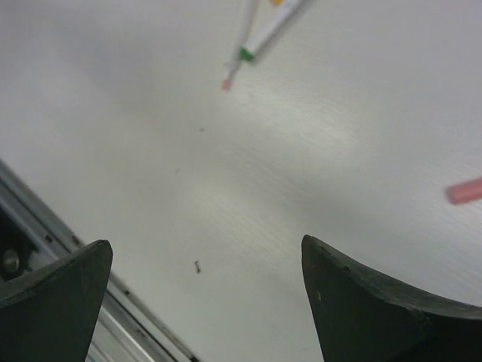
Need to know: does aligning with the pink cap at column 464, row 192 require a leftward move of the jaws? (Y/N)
N.

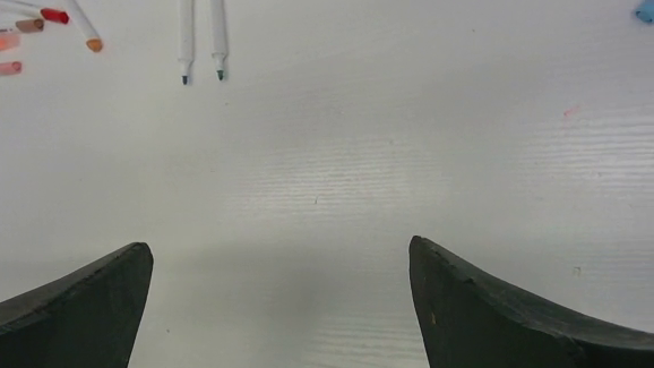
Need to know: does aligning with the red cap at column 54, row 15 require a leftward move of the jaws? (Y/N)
Y.

